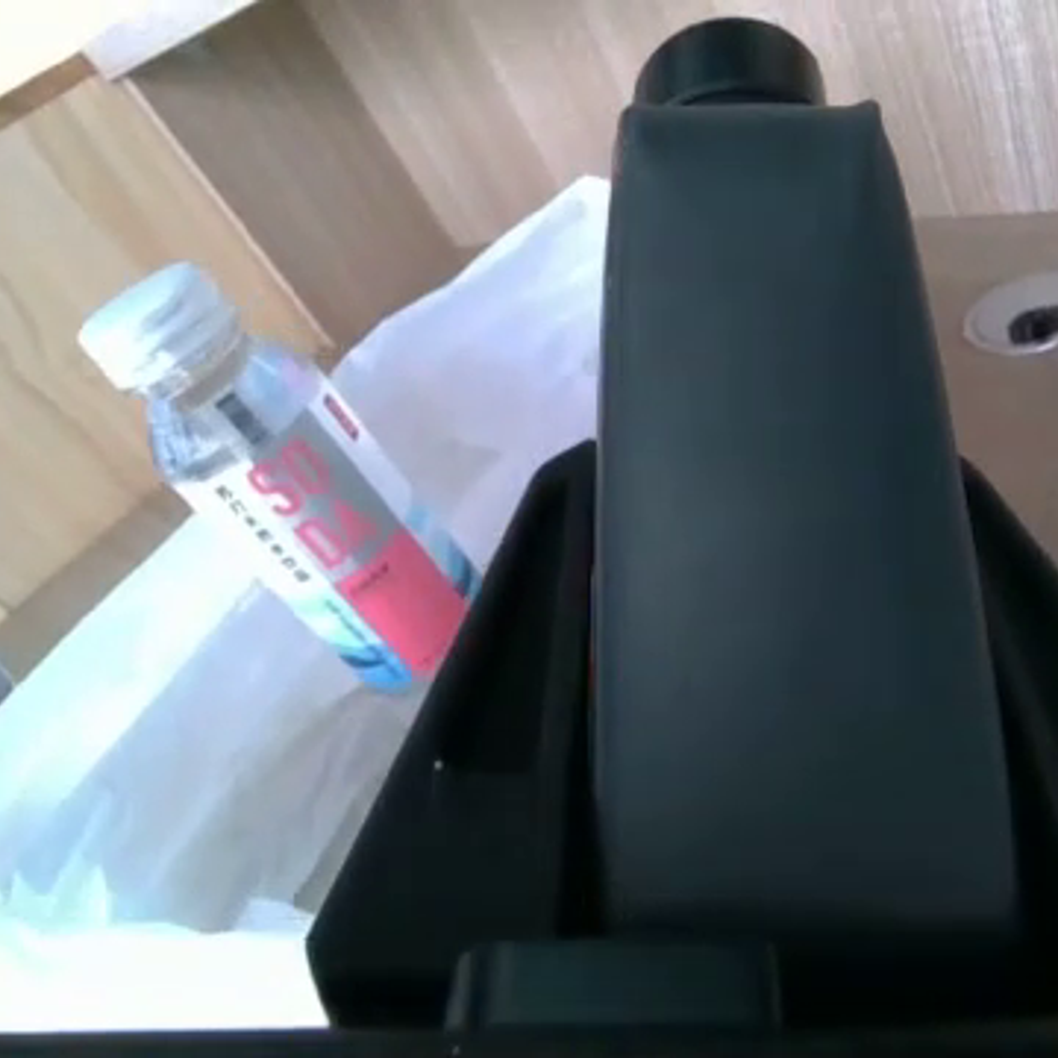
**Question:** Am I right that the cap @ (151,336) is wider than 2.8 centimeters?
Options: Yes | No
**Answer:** Yes

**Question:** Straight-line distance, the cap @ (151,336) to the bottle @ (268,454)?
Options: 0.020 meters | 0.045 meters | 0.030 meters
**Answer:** 0.045 meters

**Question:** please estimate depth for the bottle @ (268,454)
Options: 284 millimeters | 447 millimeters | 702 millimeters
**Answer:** 284 millimeters

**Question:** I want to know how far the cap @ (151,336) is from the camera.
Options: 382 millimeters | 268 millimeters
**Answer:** 268 millimeters

